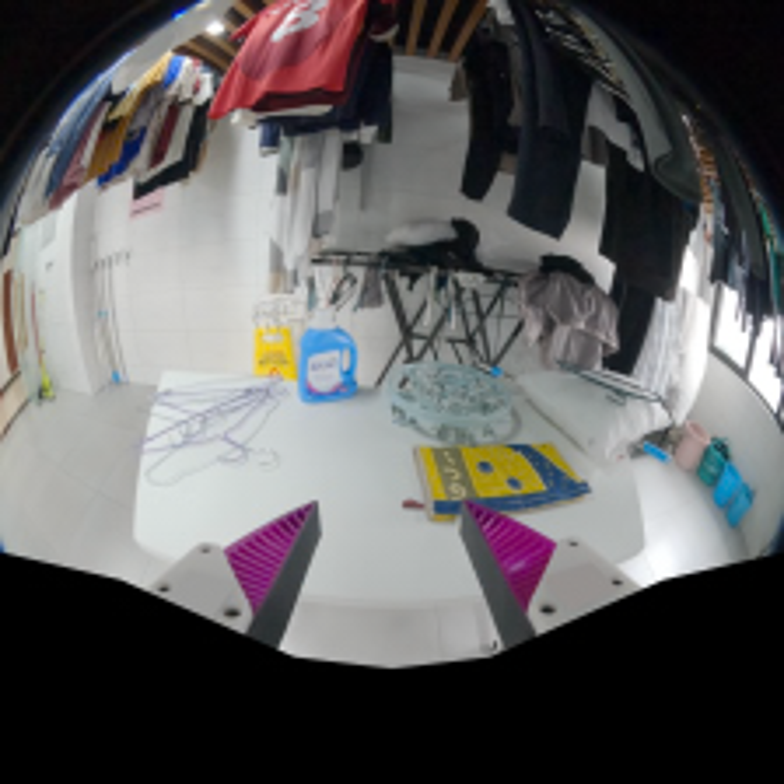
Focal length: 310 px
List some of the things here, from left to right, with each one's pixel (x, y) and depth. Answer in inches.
- yellow package: [274, 351]; 64.9 in
- blue detergent bottle: [327, 365]; 28.5 in
- gray garment: [372, 295]; 57.4 in
- white pillow: [418, 232]; 52.4 in
- black drying rack: [474, 337]; 70.2 in
- gray garment: [572, 320]; 45.3 in
- white pillow: [586, 411]; 24.6 in
- black pants: [635, 306]; 45.5 in

